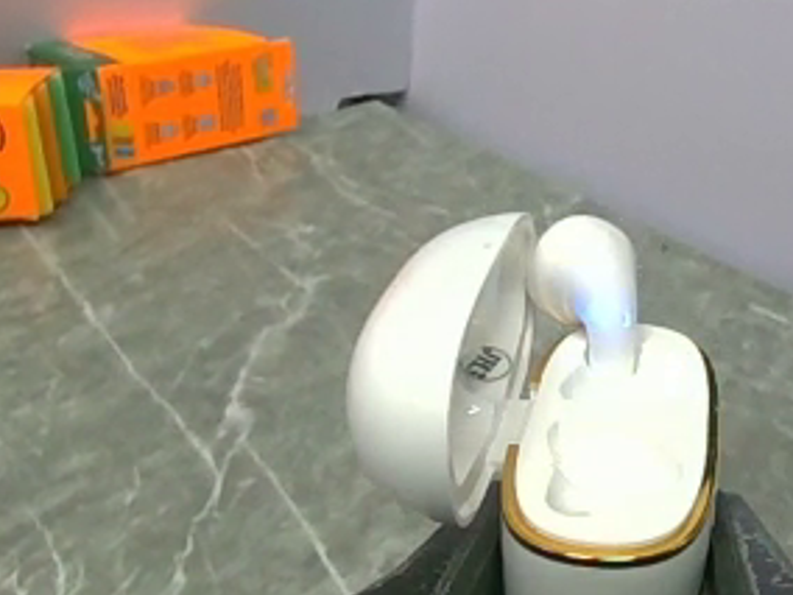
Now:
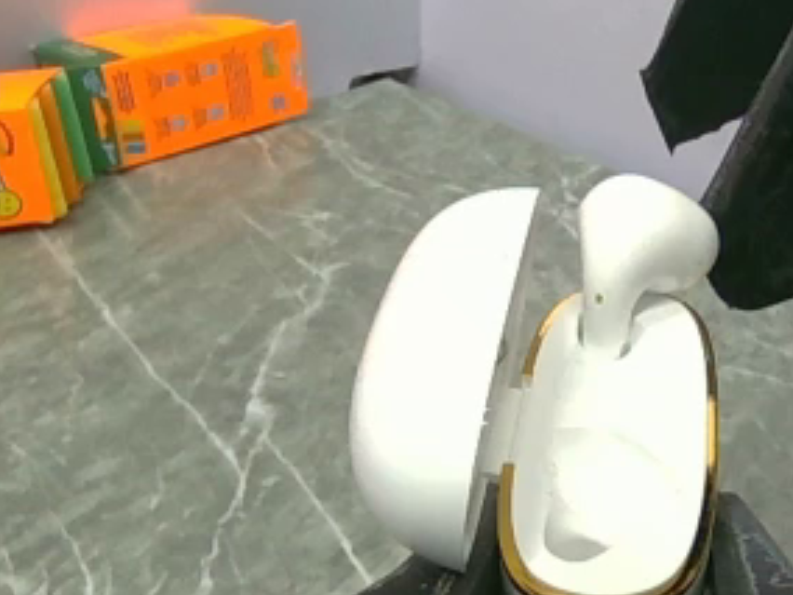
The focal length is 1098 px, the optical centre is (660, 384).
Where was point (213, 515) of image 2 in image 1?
[188, 513]
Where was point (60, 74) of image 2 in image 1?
[55, 74]
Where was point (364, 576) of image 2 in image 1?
[337, 581]
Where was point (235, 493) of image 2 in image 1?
[211, 492]
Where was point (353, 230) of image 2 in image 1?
[337, 244]
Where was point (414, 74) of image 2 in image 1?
[403, 97]
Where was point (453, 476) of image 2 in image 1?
moved
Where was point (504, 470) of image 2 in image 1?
moved
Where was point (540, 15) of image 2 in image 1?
[531, 48]
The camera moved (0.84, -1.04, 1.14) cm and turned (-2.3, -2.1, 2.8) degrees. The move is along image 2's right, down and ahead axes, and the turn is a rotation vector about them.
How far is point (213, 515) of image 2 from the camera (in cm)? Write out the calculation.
In image 1: (188, 513)
Lens distortion: small
Without the rotation = (188, 513) rotated by (2.3, 2.1, -2.8) degrees = (242, 488)
Parallax in x = 242 - 213 = 29 px
Pixels from centre = 242 - 660 = -418 px
Depth = (focal length · move right - pixels from centre · move ahead) / parallax = (1098 · 0.84 - (-418) · 1.14) / 29 = (922.32 - (-476.52)) / 29 = 1398.84 / 29 = 48.2 cm
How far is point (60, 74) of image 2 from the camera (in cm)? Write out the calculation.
In image 1: (55, 74)
Lens distortion: too large to triangulate
Depth by eye ≈ 65.9 cm
